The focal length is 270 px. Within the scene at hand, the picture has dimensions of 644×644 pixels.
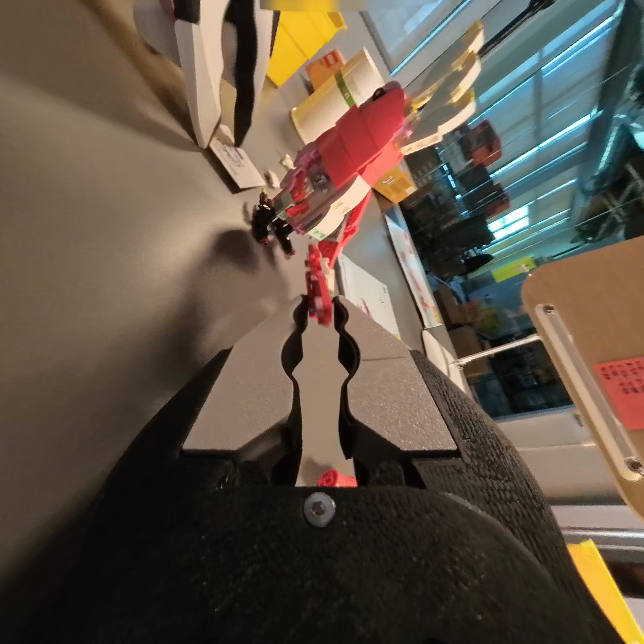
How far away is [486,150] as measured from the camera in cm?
341.5

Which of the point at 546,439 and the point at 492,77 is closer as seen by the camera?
the point at 492,77

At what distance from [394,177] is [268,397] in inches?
23.23

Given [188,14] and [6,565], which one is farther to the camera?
[188,14]

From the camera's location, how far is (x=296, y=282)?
9.07 inches

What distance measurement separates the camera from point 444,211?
4.166 metres

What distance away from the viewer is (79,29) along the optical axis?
0.516 ft

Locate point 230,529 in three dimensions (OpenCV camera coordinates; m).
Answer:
(-0.016, 0.037, 0.048)

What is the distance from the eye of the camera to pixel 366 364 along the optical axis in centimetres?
8.9

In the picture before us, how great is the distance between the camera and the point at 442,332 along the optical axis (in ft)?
1.857

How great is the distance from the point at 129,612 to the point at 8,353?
9.7 centimetres

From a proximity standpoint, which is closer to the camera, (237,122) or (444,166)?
(237,122)

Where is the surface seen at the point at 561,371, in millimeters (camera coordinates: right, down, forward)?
(312, 64, 352)

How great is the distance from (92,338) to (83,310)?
12 mm

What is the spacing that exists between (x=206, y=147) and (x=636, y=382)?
51.8cm

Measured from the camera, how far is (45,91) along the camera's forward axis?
130 millimetres

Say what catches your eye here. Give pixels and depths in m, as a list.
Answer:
- packet (240,167): 0.227 m

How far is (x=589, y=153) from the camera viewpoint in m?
4.603
